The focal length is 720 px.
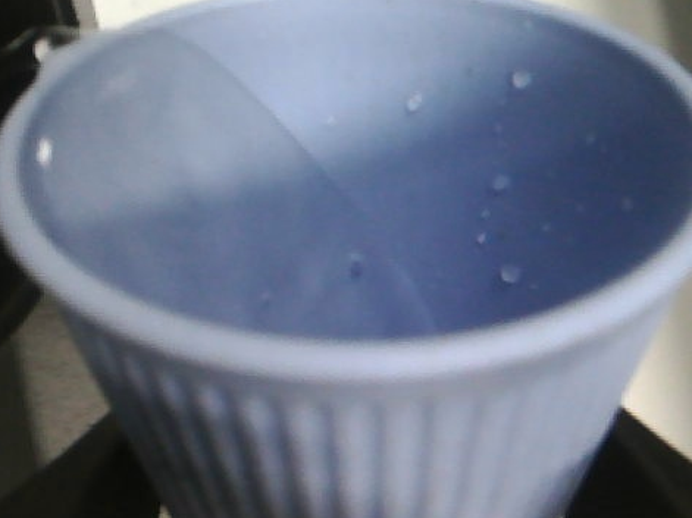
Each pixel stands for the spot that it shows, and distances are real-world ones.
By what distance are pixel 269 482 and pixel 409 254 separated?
0.068m

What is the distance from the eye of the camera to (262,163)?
121mm

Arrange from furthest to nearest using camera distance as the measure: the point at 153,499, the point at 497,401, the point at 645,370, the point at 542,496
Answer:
1. the point at 645,370
2. the point at 153,499
3. the point at 542,496
4. the point at 497,401

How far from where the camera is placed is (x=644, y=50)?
0.312 ft

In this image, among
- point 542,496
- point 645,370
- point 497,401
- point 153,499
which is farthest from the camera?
point 645,370

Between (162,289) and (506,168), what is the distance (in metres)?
0.057

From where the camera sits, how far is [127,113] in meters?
0.102

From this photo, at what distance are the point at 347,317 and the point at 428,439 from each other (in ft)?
0.247

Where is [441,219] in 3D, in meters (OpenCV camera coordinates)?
(0.017, -0.007, 0.125)

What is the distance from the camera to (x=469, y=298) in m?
0.128

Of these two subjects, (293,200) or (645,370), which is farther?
(645,370)

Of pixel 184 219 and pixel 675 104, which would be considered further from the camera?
pixel 184 219

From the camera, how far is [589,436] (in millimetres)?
80

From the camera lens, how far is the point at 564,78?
103 mm

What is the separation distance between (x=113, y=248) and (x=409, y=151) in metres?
0.051

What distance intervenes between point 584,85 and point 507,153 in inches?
0.65

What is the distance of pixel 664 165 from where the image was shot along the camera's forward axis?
3.48 inches

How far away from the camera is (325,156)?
0.124 meters

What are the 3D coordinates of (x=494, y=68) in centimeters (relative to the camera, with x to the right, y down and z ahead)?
(2.3, -2.9, 10.9)

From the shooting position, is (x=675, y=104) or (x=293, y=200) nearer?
(x=675, y=104)

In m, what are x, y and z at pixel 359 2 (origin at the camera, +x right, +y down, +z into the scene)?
(0.002, -0.040, 0.111)

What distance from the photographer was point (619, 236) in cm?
9.8
